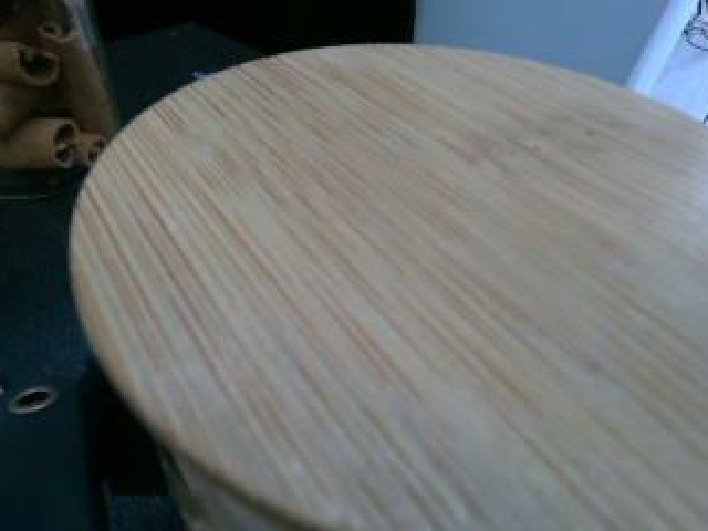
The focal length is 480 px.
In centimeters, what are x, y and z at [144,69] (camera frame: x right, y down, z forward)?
(-11.3, -10.6, 25.5)

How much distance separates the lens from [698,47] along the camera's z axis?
2918mm

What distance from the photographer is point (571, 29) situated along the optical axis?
1516 mm

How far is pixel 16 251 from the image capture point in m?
0.145

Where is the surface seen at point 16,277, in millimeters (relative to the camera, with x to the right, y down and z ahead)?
(-99, 4, 137)

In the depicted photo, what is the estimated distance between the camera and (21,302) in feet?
0.430

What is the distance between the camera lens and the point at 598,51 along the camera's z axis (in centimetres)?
149.0

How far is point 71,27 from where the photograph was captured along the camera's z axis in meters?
0.148

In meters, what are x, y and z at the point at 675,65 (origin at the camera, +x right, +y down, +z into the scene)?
(1.748, -1.090, 2.657)

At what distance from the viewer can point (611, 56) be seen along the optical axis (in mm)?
1469

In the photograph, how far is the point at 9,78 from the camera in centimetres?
14.4

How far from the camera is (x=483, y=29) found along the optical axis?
172.0cm

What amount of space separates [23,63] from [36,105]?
1.4cm

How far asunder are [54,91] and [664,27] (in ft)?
5.689
